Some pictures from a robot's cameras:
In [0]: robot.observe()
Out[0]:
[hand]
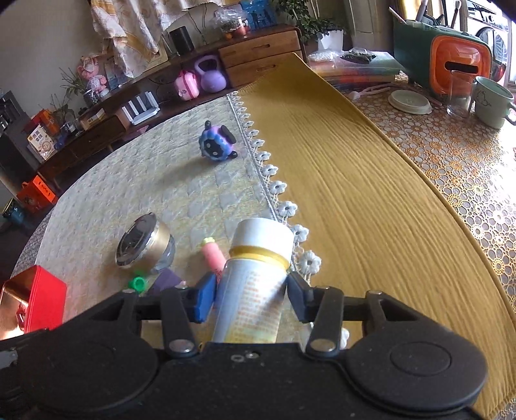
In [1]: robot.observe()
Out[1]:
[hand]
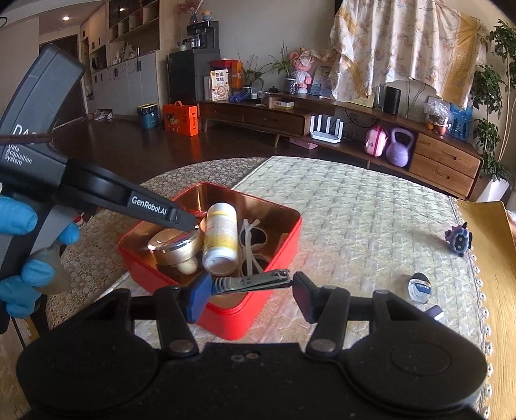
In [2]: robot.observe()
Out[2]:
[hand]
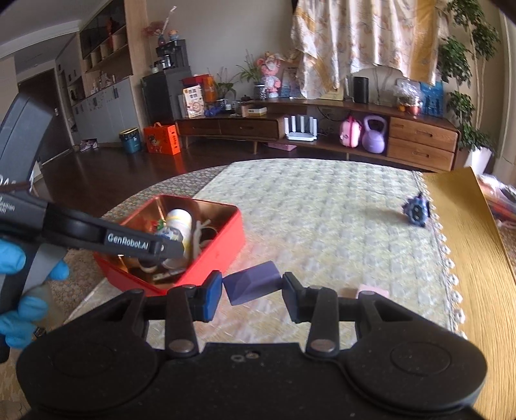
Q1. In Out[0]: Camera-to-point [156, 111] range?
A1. 154.5 centimeters

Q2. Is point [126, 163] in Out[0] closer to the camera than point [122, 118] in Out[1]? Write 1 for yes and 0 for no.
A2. 1

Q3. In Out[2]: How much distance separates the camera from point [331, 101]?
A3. 162.1 centimeters

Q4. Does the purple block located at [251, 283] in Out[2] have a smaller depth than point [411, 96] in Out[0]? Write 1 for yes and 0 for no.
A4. 1

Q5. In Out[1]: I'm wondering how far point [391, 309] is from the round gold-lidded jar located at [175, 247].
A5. 25.2 centimeters

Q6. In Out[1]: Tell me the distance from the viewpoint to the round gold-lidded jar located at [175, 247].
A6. 28.0 centimeters

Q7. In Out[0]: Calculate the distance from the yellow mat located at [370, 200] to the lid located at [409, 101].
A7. 25.5 centimeters

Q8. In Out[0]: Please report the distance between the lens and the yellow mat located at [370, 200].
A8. 23.2 centimeters

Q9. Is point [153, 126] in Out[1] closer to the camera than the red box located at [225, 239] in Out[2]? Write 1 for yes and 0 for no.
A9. 0

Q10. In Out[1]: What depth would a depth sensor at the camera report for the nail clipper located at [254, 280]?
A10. 13.7 centimeters

